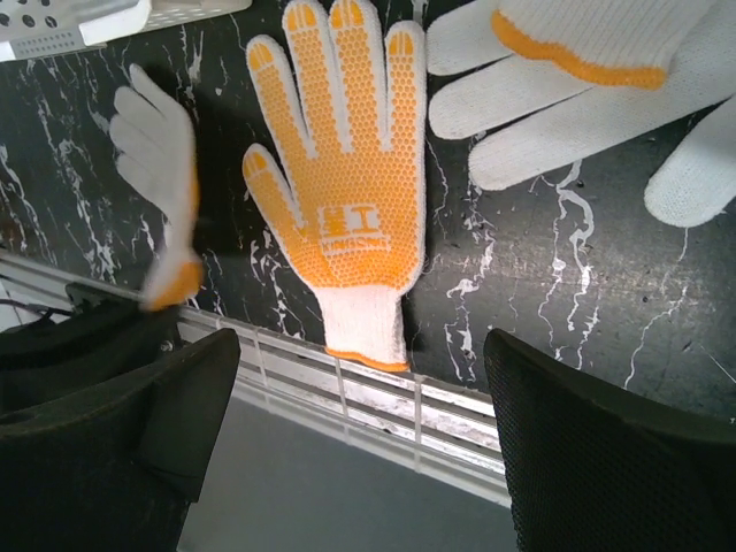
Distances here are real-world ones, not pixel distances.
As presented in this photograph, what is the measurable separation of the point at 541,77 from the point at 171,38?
262 mm

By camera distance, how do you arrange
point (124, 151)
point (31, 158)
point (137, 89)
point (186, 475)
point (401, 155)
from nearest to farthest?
point (186, 475)
point (401, 155)
point (137, 89)
point (124, 151)
point (31, 158)

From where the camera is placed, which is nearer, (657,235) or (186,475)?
(186,475)

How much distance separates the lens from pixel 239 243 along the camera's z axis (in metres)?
0.371

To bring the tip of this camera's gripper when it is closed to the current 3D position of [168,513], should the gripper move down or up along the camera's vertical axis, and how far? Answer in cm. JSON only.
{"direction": "down", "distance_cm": 3.0}

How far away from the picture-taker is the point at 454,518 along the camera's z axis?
36.7cm

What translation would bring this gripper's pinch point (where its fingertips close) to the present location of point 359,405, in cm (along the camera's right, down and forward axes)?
(-0.5, 8.4, 22.8)

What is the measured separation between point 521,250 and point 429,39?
4.80 inches

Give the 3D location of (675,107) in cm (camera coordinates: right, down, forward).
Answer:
(12.9, -7.3, 18.7)

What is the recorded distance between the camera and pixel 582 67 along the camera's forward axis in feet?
0.642

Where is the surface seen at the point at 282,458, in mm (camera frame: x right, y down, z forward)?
(-89, 183, 465)

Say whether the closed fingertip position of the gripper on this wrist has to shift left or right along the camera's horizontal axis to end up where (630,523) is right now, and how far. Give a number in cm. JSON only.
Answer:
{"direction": "right", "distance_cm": 4.2}

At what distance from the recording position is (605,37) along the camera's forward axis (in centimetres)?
18.9

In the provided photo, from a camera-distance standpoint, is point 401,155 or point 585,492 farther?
point 401,155

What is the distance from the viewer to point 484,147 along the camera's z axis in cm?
23.6

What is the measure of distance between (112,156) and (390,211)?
0.966 ft

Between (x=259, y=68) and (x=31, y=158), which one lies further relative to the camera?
(x=31, y=158)

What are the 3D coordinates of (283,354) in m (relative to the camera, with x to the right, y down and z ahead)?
(-0.076, 0.066, 0.402)

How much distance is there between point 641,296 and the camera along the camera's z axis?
23.0cm

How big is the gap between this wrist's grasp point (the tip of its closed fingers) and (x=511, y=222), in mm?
139

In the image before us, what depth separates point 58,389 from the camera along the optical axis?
208mm

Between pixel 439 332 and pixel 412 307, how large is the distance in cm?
2.5

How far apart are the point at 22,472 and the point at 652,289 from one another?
253mm

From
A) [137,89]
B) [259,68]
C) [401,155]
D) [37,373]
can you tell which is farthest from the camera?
[137,89]

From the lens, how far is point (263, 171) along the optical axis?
1.038 feet

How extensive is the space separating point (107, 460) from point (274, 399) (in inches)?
14.61

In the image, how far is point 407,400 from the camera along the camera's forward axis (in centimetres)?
34.5
